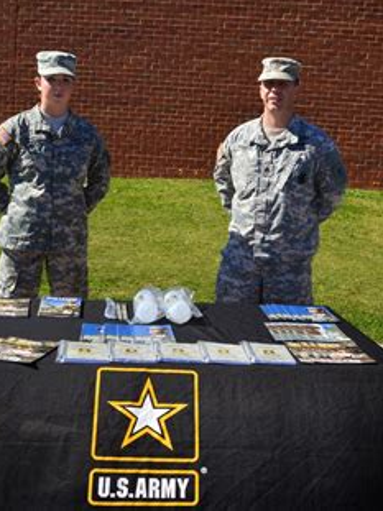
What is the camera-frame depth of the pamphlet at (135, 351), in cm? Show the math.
Opposite edges: (111, 351), (158, 352)
Actual size across the line of sight ≈ 17.1 cm
Size in the image = sqrt((158 - 111)^2 + (352 - 351)^2) = 47 px
Focal length ≈ 760 px
Depth = focal length * actual size / size in the image = 760 * 17.1 / 47 = 276.5 cm
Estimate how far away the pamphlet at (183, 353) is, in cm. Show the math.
Opposite edges: (158, 352), (205, 353)
Actual size across the line of sight ≈ 17.1 cm
Size in the image = sqrt((205 - 158)^2 + (353 - 352)^2) = 47 px
Depth = focal length * actual size / size in the image = 760 * 17.1 / 47 = 276.5 cm
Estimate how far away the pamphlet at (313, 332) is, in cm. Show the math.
Opposite edges: (268, 332), (344, 332)
Actual size across the line of sight ≈ 31.3 cm
Size in the image = 344 - 268 = 76 px
Depth = focal length * actual size / size in the image = 760 * 31.3 / 76 = 313.0 cm
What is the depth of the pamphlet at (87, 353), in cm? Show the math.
Opposite edges: (56, 353), (112, 355)
Actual size across the line of sight ≈ 19.8 cm
Size in the image = sqrt((112 - 56)^2 + (355 - 353)^2) = 56 px
Depth = focal length * actual size / size in the image = 760 * 19.8 / 56 = 268.7 cm
